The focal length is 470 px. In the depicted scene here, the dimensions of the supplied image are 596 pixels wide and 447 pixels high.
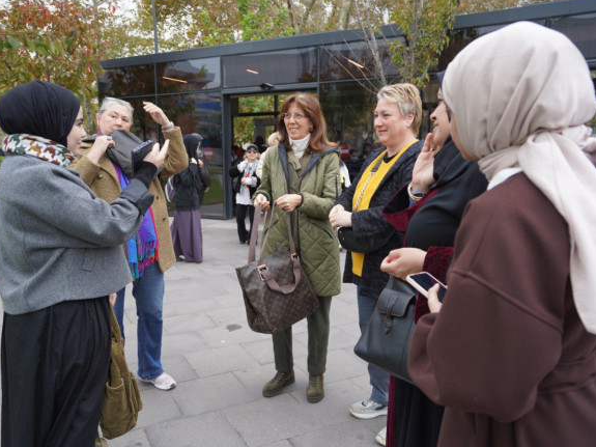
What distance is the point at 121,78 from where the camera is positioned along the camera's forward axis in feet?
39.9

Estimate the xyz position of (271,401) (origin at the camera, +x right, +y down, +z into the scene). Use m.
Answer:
(-0.18, 1.19, 3.12)

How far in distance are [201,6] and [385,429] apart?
20977 mm

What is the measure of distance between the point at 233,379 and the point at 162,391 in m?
0.52

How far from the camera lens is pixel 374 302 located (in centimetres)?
277

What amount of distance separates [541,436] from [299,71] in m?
9.79

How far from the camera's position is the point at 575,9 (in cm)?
754

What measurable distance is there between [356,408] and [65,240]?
2.04m

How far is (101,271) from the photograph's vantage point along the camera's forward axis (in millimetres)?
1877

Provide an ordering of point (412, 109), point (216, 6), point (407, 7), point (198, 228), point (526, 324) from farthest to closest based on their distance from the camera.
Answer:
1. point (216, 6)
2. point (407, 7)
3. point (198, 228)
4. point (412, 109)
5. point (526, 324)

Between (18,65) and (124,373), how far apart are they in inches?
335

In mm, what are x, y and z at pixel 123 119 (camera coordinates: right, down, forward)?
(-1081, -644, 2859)

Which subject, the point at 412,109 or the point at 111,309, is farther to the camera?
the point at 412,109

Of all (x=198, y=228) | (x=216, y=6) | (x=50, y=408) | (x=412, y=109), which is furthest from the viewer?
(x=216, y=6)

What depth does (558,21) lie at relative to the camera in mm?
7718

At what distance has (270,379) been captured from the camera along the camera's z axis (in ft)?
11.3

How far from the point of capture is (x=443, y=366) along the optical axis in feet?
3.30

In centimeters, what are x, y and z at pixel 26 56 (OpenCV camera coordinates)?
(-484, -298, 816)

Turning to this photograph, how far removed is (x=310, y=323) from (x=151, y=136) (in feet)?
33.6

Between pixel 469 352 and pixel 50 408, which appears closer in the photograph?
pixel 469 352

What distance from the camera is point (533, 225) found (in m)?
0.91

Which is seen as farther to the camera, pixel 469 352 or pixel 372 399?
pixel 372 399

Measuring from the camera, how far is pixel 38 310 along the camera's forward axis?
1761mm
